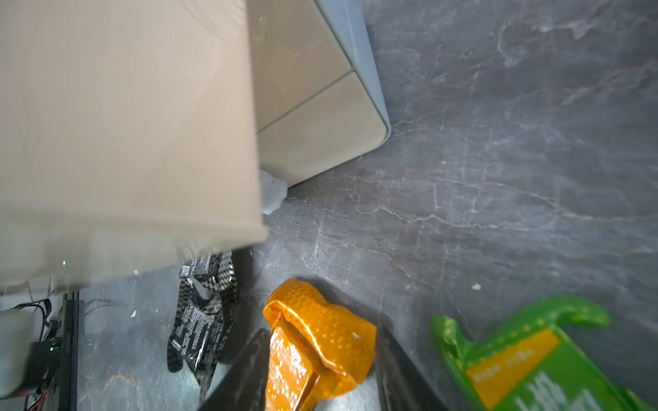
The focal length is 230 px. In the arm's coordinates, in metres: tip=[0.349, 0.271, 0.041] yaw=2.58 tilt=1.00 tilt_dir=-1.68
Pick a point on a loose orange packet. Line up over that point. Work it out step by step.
Loose orange packet: pixel (316, 350)
Where the gripper would land: (345, 332)
Offset right in the picture ~ -0.013 m
Offset up in the picture ~ -0.008 m
Picture right, in the arm's axes = (cos(yaw), sin(yaw)) = (cos(2.58), sin(2.58)) = (-0.846, 0.533)
Picture up, in the arm's axes = (-sin(yaw), cos(yaw)) = (-0.533, -0.846)
Move = offset right * picture right + offset up * picture up = -0.013 * (-0.846, 0.533) + (-0.008) * (-0.533, -0.846) = (0.015, 0.000) m
Target = tip + move = (0.349, 0.271) + (0.015, 0.000) = (0.364, 0.271) m
Distance to move = sqrt(0.015**2 + 0.000**2) = 0.015 m
Already lined up (within 0.02 m)? 0.015 < 0.02, so yes
